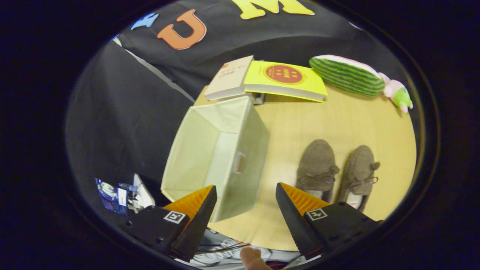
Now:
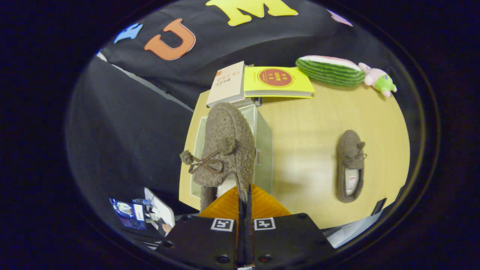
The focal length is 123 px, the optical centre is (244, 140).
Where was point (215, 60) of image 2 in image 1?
[223, 53]
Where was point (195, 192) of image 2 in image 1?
[168, 188]
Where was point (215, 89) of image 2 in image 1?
[217, 80]
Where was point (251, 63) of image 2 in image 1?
[261, 59]
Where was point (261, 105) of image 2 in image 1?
[263, 103]
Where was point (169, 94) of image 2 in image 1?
[175, 83]
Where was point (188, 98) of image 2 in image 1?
[192, 89]
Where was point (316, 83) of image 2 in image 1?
[329, 87]
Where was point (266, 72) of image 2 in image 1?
[274, 68]
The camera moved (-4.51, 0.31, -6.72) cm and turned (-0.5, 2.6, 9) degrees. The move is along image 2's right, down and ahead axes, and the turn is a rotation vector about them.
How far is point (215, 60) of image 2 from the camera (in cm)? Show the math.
Match in image 1: (223, 53)
Lens distortion: too large to triangulate
Depth: about 54.6 cm
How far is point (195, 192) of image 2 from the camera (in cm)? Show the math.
Match in image 1: (168, 188)
Lens distortion: too large to triangulate
Depth: about 31.8 cm
